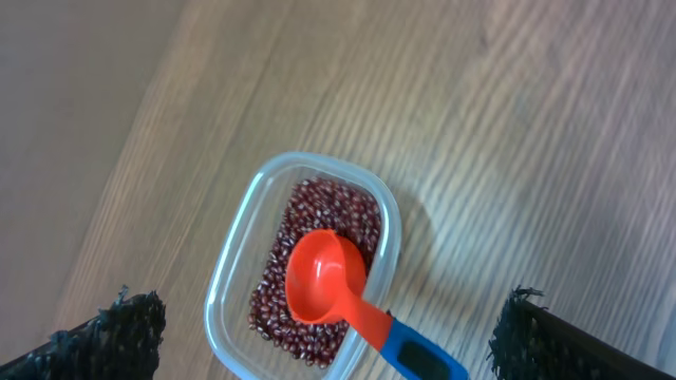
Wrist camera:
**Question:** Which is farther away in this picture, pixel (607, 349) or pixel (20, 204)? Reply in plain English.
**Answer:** Pixel (20, 204) is the farther one.

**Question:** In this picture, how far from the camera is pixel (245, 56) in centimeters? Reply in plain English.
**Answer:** Its depth is about 37.9 cm.

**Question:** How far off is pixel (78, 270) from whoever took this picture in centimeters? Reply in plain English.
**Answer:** The depth is 43.0 cm.

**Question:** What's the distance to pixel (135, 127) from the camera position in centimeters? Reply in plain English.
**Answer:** Roughly 43.4 cm.

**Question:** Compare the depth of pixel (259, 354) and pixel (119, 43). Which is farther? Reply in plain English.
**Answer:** That would be pixel (119, 43).

